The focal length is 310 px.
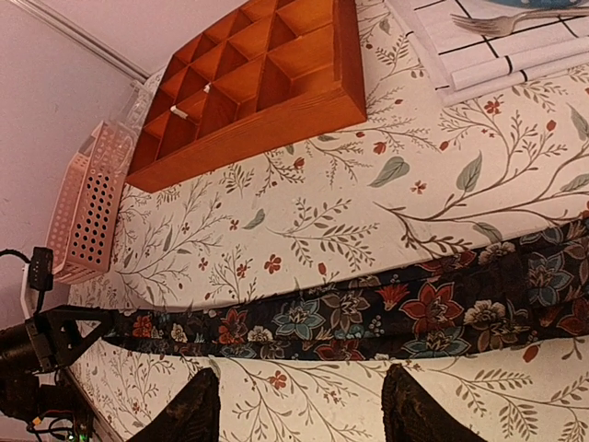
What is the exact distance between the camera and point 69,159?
23.91 inches

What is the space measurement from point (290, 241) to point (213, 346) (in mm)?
116

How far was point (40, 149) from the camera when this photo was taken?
21.46 inches

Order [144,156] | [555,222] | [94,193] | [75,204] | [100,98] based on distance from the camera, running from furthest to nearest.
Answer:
[100,98] > [75,204] > [94,193] > [144,156] > [555,222]

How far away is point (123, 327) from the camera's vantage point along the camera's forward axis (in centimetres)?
32.8

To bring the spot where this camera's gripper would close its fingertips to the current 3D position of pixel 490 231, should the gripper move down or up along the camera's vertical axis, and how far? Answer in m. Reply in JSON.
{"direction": "up", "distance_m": 0.044}

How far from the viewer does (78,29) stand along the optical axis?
55.5 centimetres

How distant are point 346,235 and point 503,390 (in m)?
0.15

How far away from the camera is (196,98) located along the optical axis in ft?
1.19

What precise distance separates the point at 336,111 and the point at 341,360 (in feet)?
0.62

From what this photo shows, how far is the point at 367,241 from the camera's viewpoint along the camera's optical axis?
220mm

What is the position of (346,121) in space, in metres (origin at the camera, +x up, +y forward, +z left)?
(0.083, 0.257, -0.043)

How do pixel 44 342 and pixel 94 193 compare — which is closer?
pixel 44 342

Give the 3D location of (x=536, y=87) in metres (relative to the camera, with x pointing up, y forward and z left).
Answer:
(0.100, 0.175, -0.182)

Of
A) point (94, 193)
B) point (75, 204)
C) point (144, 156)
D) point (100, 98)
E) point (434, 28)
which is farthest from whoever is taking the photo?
point (100, 98)

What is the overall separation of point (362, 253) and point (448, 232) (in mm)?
63

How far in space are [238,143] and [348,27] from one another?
0.16 meters

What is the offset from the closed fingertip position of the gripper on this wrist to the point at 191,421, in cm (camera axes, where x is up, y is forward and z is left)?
(0.0, -2.7, 2.8)

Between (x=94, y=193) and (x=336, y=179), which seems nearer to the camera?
(x=336, y=179)

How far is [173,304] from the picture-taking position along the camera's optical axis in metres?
0.32

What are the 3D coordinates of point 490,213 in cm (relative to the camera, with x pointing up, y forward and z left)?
(0.4, 17.5, -12.5)

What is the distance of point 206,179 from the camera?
0.36 meters

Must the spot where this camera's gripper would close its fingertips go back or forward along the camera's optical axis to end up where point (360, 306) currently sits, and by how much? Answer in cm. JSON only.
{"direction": "forward", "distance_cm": 10.0}

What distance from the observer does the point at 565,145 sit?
154mm

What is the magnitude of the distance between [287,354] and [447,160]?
0.18 metres

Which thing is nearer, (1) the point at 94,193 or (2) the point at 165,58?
(1) the point at 94,193

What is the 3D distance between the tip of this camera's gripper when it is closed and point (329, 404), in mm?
127
